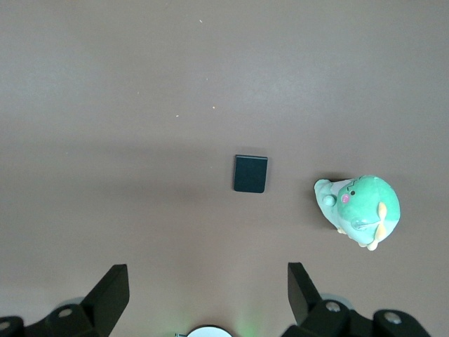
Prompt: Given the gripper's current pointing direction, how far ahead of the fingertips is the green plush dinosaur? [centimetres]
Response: 29.6 cm

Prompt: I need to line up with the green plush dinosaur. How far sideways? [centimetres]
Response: Right by 24.2 cm

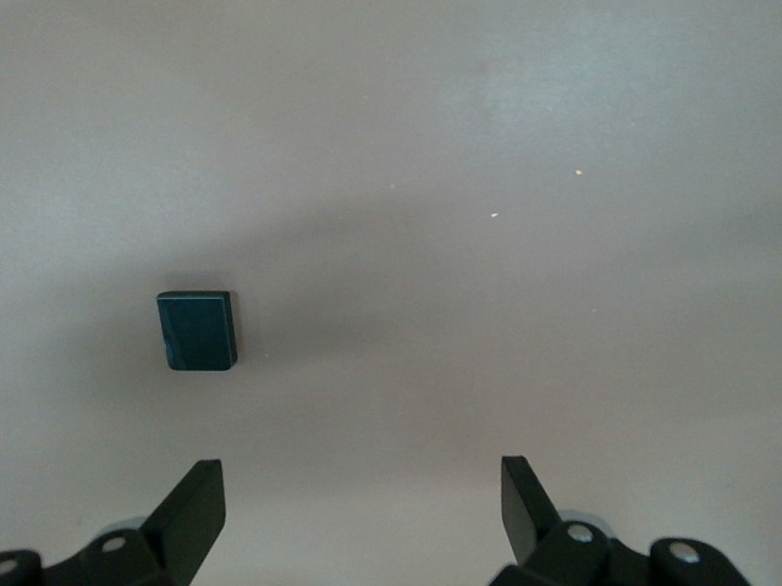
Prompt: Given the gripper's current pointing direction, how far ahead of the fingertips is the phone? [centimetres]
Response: 32.2 cm

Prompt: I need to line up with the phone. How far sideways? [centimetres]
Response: Left by 18.8 cm

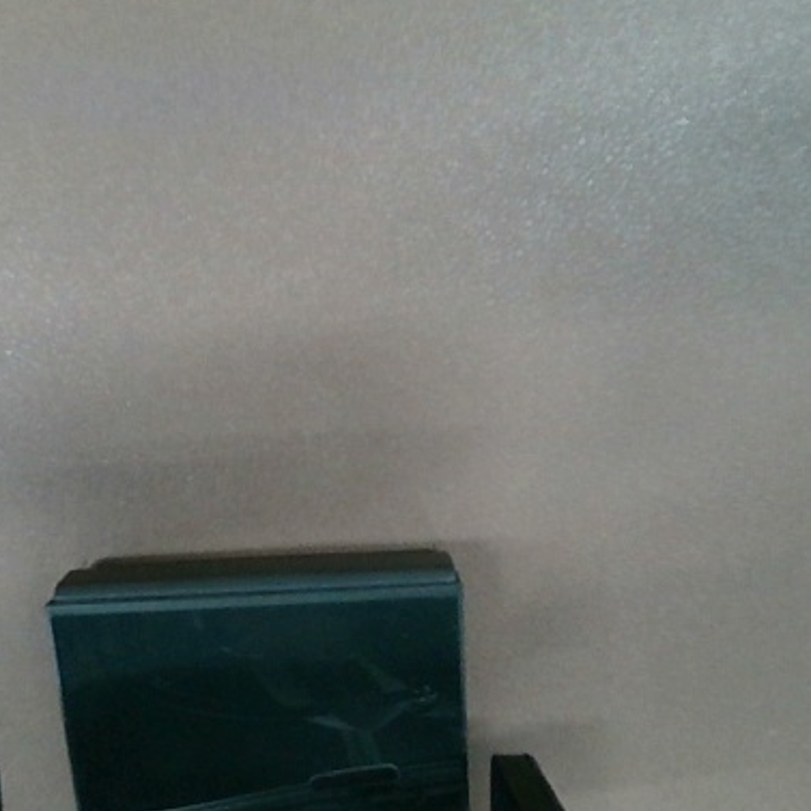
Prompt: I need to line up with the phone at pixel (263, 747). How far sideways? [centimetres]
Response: Right by 0.4 cm

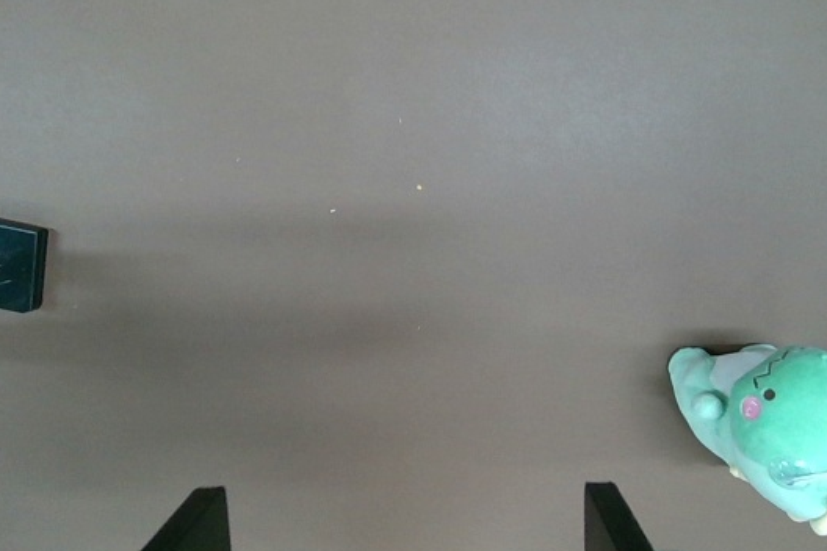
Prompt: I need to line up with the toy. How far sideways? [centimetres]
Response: Right by 25.0 cm

